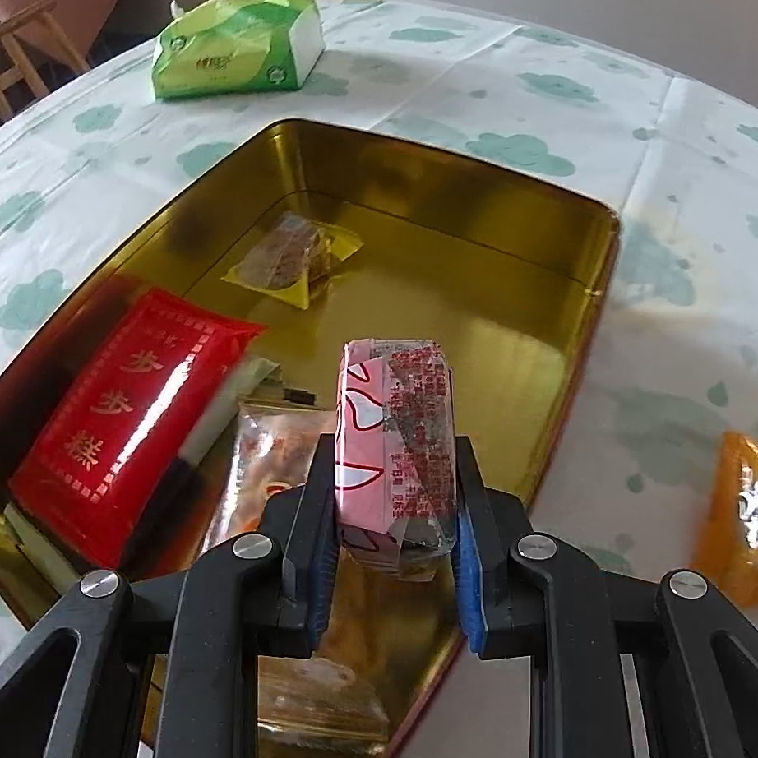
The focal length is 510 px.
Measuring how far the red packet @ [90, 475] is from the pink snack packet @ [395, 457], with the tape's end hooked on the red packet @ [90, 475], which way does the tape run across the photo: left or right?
right
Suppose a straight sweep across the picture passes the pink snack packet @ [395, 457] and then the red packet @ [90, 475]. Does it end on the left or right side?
left
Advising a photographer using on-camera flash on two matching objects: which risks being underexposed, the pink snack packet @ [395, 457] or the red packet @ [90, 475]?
the red packet
